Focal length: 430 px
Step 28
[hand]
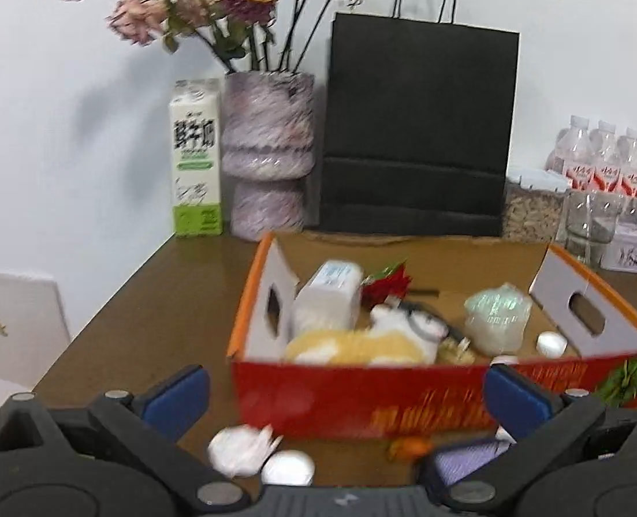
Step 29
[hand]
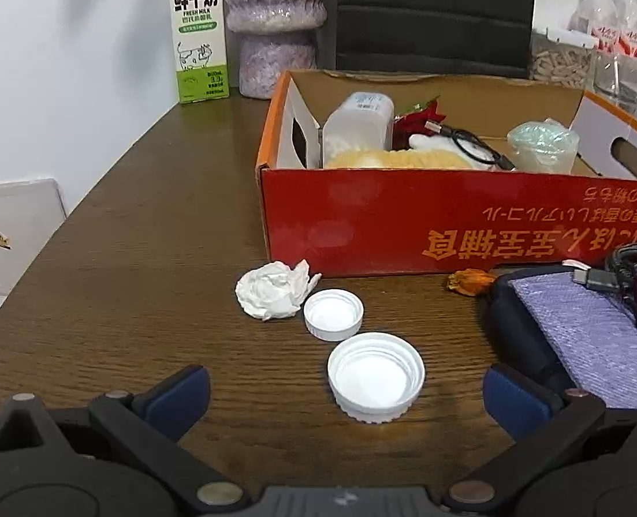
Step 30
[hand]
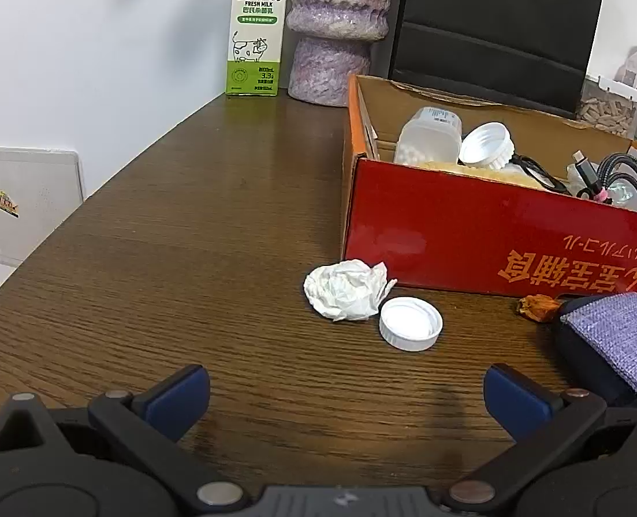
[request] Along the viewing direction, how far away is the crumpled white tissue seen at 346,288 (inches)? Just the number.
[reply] 8.1
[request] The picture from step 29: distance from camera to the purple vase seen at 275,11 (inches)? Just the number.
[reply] 18.3
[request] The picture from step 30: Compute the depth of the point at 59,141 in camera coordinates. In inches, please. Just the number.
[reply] 29.4
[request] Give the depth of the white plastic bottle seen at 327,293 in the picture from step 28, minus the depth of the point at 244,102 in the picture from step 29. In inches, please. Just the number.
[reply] -8.2
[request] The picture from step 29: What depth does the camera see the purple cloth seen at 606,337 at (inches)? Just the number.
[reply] 6.4
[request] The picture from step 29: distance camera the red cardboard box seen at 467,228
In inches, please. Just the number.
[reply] 9.0
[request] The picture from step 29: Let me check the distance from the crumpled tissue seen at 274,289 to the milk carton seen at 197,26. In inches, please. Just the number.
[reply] 17.9
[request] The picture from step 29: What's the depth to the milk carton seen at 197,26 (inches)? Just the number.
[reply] 19.9
